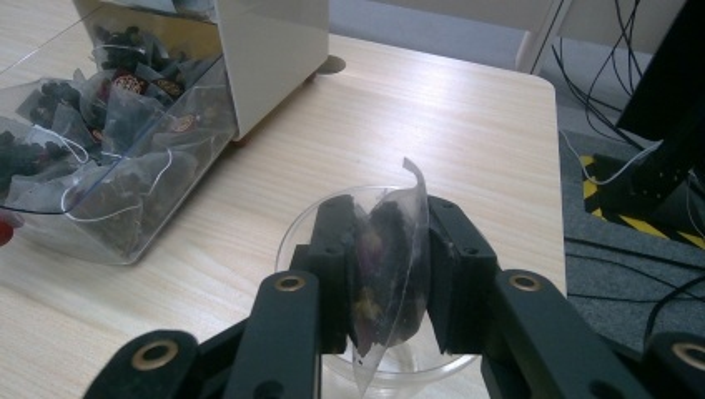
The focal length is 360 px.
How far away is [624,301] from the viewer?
100.4 centimetres

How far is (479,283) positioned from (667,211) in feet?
5.094

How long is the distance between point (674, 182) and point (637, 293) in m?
0.429

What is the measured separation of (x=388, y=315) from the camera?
81 millimetres

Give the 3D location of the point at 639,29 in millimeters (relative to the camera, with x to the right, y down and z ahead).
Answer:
(985, -584, 1231)

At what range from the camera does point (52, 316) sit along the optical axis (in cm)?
19.0

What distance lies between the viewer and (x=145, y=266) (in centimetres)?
21.4

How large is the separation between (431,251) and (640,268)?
4.339ft

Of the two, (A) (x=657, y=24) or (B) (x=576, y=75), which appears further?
(B) (x=576, y=75)

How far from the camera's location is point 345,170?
0.282 meters

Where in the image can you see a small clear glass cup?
[293, 230]

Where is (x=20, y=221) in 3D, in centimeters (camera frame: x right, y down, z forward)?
(-16.9, 1.2, 18.3)

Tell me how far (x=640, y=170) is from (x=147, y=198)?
1.521 metres

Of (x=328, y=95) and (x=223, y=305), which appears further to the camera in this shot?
(x=328, y=95)

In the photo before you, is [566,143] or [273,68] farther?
[566,143]

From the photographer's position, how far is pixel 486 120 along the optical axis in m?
0.343

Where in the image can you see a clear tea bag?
(388, 275)

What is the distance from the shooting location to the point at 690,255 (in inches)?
43.98

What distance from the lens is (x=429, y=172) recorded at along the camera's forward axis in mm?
287
